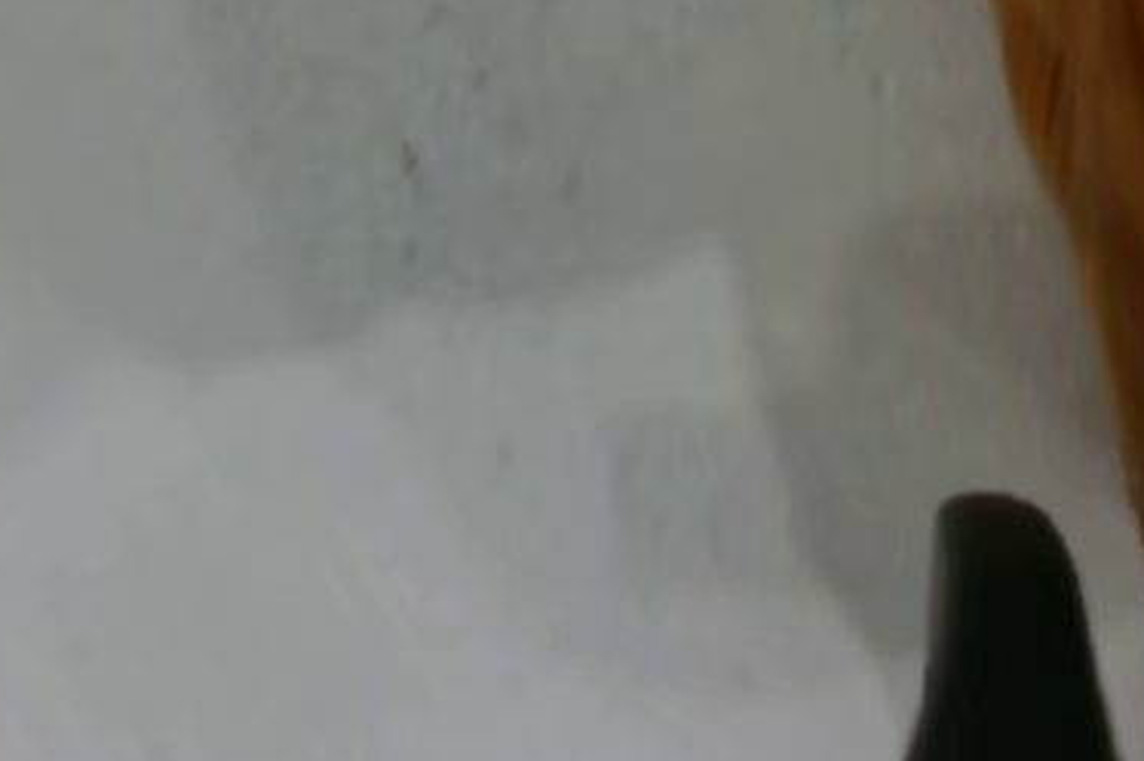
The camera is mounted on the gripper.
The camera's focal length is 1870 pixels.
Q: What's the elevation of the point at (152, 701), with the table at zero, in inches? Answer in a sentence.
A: It's 0.0 inches up.
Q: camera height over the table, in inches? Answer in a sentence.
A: The camera is at 6.7 inches.
